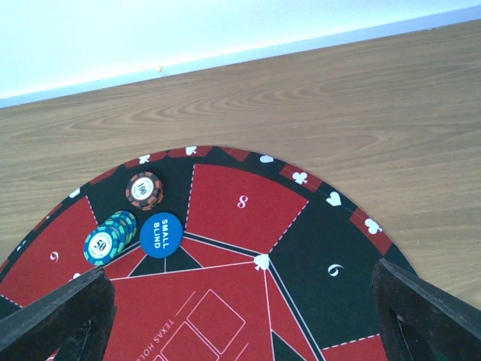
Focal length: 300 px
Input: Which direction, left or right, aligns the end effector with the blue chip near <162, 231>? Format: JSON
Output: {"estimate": "left"}
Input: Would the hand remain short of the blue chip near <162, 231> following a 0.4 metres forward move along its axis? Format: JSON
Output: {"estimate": false}
